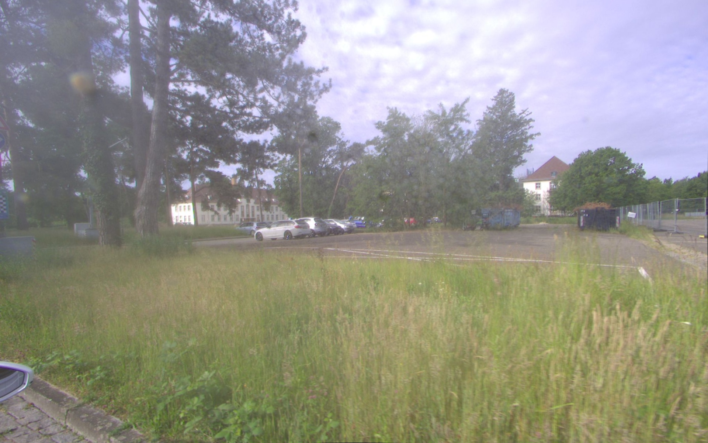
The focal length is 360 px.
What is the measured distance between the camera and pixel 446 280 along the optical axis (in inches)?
178

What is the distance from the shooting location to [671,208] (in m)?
22.8

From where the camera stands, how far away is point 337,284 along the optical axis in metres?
5.70

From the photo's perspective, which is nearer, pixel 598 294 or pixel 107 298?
pixel 598 294

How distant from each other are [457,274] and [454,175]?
22.8 m

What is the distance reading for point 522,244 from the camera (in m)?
16.0

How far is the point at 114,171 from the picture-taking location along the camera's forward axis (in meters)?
13.9

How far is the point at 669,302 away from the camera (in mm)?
3775

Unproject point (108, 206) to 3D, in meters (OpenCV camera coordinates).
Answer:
(-9.15, -0.78, 13.48)

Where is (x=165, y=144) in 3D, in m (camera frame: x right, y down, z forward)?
(-7.40, -3.14, 14.16)

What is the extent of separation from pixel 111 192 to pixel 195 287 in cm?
1174

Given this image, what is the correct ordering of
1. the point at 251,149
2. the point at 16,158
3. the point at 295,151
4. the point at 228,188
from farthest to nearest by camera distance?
the point at 228,188 → the point at 16,158 → the point at 295,151 → the point at 251,149

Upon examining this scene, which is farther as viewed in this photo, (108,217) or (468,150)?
(468,150)

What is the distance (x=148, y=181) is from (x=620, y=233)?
90.4 ft

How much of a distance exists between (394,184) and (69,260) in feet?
74.6

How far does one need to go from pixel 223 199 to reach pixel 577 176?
2519 inches

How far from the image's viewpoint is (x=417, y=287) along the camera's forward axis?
5257 millimetres

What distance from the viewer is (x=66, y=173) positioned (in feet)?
119

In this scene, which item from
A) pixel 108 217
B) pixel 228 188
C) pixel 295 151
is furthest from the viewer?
pixel 228 188

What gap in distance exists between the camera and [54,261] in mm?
9925

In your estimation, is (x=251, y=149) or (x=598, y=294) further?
(x=251, y=149)

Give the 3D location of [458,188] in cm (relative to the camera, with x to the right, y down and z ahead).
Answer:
(784, -285, 2722)

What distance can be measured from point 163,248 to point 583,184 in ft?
237
